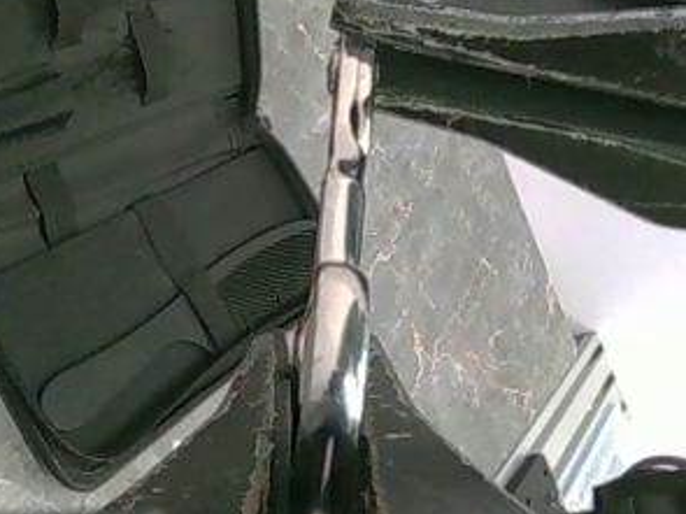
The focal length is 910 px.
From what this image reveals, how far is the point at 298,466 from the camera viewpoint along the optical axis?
97mm

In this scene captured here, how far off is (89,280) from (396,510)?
1.024 feet

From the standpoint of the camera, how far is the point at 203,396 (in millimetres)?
400

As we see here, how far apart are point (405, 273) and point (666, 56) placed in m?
0.45

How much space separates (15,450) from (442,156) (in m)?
0.43

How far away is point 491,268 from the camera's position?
0.70 metres

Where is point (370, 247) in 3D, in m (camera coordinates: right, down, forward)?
(0.017, -0.006, 0.571)

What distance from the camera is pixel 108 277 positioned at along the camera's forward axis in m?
0.38

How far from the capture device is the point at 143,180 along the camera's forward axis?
414 mm

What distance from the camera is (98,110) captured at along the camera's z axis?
39.1 centimetres

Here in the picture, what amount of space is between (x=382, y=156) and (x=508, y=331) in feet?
0.59

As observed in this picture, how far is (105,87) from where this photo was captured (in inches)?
15.51

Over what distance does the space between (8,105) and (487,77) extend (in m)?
0.24

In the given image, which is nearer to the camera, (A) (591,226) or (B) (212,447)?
(B) (212,447)

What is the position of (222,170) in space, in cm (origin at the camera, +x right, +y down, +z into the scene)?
(-6.1, -4.3, 46.0)

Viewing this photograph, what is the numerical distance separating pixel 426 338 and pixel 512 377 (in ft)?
0.39

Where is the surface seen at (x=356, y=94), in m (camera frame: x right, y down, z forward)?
(0.002, -0.027, 0.149)

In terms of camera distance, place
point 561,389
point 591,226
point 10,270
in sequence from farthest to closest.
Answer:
point 591,226
point 561,389
point 10,270

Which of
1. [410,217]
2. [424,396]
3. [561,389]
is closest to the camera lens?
[424,396]

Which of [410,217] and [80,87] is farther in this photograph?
[410,217]

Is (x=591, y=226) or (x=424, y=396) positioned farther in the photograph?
(x=591, y=226)

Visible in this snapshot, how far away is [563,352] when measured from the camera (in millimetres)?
773

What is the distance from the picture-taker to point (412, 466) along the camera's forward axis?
9.2cm
